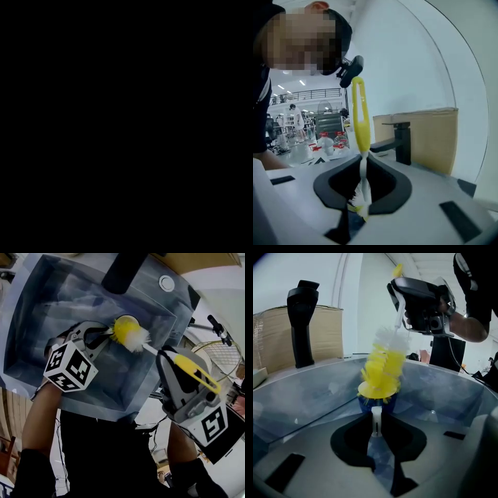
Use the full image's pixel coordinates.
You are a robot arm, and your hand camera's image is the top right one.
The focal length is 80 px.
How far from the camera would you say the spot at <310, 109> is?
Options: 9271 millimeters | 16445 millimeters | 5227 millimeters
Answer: 5227 millimeters
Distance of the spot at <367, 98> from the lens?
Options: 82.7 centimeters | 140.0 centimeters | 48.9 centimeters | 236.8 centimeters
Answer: 82.7 centimeters
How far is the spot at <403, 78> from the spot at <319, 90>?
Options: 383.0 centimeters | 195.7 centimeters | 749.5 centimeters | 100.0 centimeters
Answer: 749.5 centimeters
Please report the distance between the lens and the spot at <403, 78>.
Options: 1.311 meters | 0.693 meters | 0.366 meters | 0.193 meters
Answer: 0.366 meters
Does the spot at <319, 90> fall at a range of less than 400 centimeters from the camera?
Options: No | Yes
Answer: No
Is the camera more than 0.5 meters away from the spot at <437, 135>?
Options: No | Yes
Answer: No
